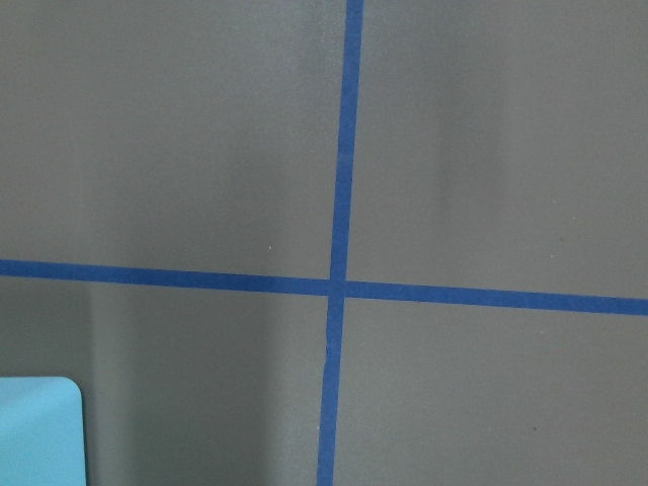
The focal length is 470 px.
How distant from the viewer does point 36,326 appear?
0.28 meters

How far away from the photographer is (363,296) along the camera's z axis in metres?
0.28

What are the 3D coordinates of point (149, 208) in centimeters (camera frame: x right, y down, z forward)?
(-10.5, -2.0, 28.1)

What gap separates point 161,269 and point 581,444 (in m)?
0.28

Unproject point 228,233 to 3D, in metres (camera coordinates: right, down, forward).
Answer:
(-0.058, -0.005, 0.283)

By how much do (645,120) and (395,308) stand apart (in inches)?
7.41

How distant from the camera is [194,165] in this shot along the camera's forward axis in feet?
0.92

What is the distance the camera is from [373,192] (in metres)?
0.28

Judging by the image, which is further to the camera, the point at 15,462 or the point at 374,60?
the point at 374,60

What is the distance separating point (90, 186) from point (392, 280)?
0.625 feet

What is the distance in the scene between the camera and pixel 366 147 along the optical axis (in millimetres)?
281

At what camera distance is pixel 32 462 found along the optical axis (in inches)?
9.00

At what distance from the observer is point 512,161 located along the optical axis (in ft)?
0.92

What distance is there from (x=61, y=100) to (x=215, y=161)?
9.8 cm

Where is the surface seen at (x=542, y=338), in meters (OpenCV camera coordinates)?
(0.134, 0.060, 0.287)

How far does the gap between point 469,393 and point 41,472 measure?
0.787 ft

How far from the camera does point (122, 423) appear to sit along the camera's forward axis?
0.943 feet

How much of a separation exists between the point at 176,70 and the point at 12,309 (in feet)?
0.58

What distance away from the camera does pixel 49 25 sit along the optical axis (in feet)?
0.90

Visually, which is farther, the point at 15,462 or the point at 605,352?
the point at 605,352
